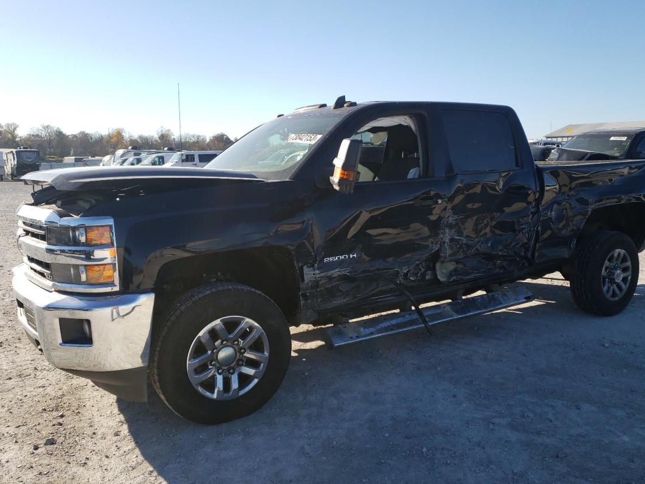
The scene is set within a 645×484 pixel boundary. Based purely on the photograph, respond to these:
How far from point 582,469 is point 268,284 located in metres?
2.28

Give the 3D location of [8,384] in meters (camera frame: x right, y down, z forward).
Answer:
(-2.35, 1.07, 3.87)

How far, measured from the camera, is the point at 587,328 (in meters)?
5.08

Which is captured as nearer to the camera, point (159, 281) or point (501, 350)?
point (159, 281)

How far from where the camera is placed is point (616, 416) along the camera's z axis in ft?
11.0

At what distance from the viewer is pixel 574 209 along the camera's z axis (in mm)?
5117

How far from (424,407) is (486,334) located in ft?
5.69

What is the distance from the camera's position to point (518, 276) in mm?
4896

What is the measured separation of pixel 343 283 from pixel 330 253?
273mm

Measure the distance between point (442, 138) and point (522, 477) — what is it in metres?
2.63

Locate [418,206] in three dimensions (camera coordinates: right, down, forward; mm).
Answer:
(745, -272, 4027)

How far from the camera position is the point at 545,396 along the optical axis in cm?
365

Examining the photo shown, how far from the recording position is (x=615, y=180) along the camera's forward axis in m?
5.34

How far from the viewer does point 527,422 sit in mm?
3296

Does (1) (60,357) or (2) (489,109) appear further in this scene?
(2) (489,109)

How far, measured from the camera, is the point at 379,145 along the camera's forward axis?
14.8 feet

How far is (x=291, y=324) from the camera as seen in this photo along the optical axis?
12.6 feet

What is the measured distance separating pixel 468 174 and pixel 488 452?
7.45 feet

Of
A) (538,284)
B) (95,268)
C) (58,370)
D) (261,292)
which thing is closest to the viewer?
(95,268)

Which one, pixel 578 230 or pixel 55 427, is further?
pixel 578 230

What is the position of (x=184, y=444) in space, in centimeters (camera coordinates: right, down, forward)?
(-84, 123, 313)

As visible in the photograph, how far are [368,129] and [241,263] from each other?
5.28ft

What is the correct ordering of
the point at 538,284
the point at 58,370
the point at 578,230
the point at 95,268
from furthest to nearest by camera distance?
the point at 538,284 → the point at 578,230 → the point at 58,370 → the point at 95,268
